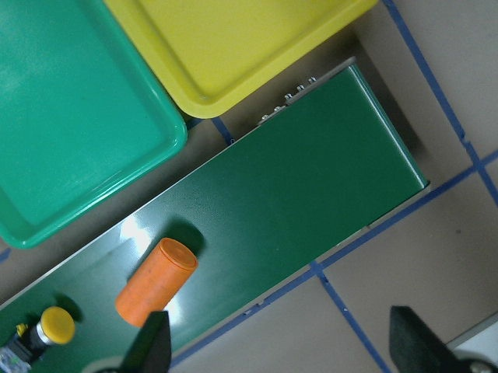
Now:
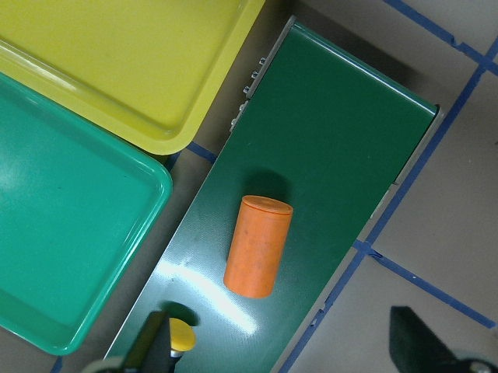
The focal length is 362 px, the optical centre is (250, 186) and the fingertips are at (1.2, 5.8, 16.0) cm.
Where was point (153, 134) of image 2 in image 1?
[189, 93]
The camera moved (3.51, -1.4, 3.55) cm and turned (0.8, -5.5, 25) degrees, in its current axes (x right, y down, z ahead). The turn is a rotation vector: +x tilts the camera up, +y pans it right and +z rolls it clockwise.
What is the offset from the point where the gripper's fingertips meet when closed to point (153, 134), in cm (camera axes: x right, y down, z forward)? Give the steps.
Match in image 1: (189, 93)
Lens distortion: small
Corrected for the turn = (189, 93) rotated by (-0.8, 5.5, -25) degrees = (192, 126)
Shift in x = 192 − 153 = 39 px
Pixels from centre = 192 − 250 = -58 px
Depth = (focal length × move right − pixels from centre × move ahead) / shift = (362 × 3.51 − (-58) × 3.55) / 39 = (1270.62 − (-205.9)) / 39 = 1476.52 / 39 = 37.9 cm
Right of the camera = (x − centre x) × depth / focal length = (153 − 250) × 37.9 / 362 = -10.2 cm
Down from the camera = (y − centre y) × depth / focal length = (134 − 186) × 37.9 / 362 = -5.4 cm
From the fingertips = (right, down, depth) − fingertips = (-10.2, -5.4, 37.9) − (1.2, 5.8, 16.0) = (-11.4, -11.2, 21.9) cm
Would the fingertips close on that exact spot? no
